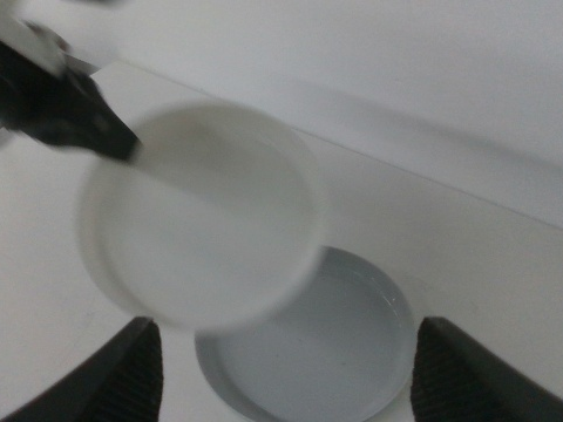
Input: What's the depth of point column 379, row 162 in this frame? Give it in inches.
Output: Around 24.2 in
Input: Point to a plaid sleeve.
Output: Plaid sleeve not visible
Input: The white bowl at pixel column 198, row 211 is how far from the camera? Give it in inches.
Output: Around 15.3 in
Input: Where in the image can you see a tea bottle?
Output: No tea bottle in this image
